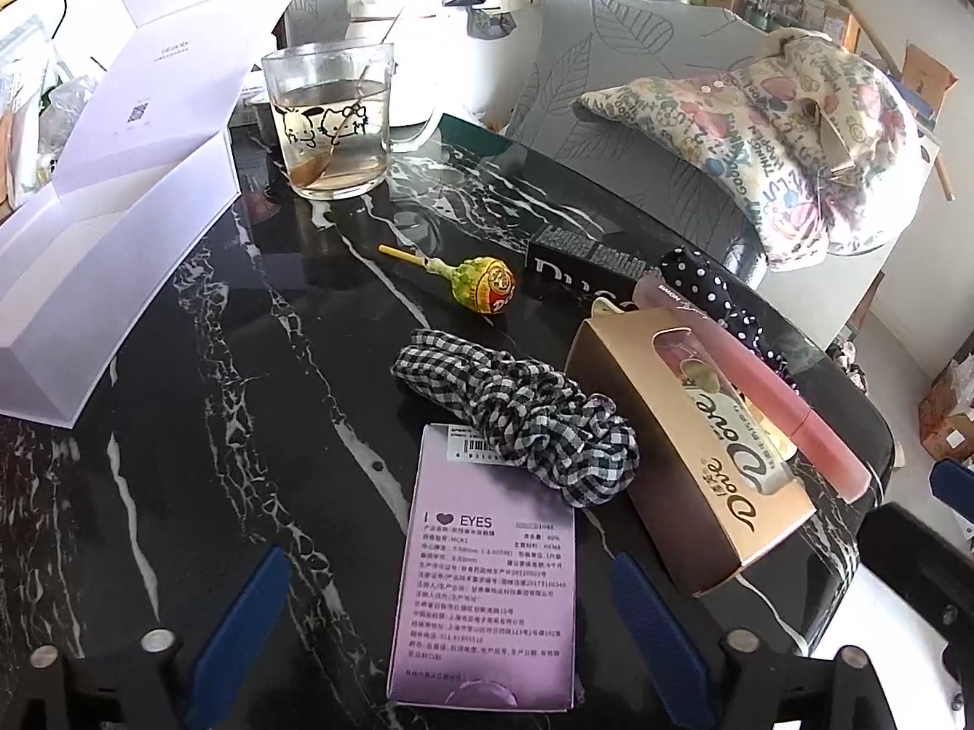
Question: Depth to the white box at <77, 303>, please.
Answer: 15.9 centimetres, roughly.

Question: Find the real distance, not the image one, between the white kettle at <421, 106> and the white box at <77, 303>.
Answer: Around 35.8 centimetres, point to point.

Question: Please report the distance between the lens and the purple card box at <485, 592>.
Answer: The depth is 12.0 centimetres.

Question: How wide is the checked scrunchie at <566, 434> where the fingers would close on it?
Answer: Around 3.1 centimetres across.

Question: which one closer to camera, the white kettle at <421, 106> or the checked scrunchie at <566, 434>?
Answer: The checked scrunchie, by the look of it.

